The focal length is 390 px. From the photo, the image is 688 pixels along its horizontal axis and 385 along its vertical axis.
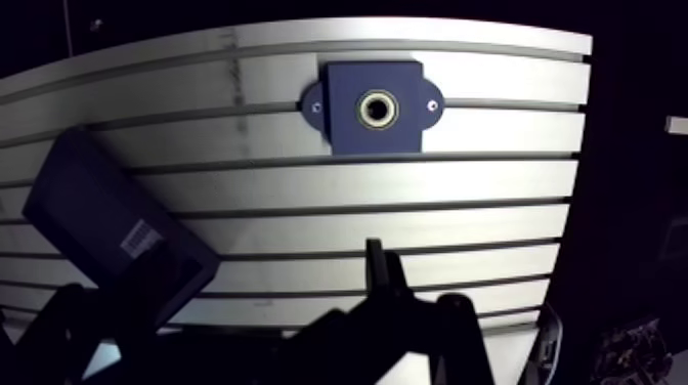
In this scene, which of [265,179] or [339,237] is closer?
[265,179]

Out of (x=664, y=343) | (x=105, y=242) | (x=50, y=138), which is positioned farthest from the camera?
(x=664, y=343)

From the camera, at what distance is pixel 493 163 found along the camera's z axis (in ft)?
1.15

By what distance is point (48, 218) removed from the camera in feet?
1.17

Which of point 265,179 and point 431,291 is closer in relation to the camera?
point 265,179

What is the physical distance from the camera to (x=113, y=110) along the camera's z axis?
31.8 cm

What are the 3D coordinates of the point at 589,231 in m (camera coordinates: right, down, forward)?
(1.108, 0.128, 1.489)

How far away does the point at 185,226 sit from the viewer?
0.37 m

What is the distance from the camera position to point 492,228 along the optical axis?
38.3 cm

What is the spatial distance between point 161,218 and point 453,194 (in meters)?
0.28

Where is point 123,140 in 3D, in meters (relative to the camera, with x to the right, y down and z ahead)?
(-0.208, -0.060, 0.332)

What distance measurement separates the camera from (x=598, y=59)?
3.836 feet

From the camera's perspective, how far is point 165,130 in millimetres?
330

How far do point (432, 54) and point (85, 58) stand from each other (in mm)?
317

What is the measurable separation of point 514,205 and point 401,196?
122mm

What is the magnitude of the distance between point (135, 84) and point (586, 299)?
206.2cm

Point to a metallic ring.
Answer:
(379, 108)

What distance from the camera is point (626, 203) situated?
1448 mm
